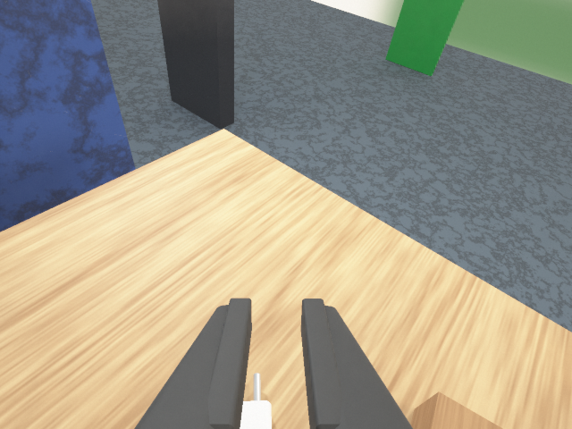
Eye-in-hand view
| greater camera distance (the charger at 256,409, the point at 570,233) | The point at 570,233 |
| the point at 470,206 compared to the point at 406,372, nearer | The point at 406,372 |
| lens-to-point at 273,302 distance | 23.8 cm |
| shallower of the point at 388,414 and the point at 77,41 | The point at 388,414 |
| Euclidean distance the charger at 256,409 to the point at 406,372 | 10.3 cm |
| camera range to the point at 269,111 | 223.8 cm |
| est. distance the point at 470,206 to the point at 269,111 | 138.1 cm |
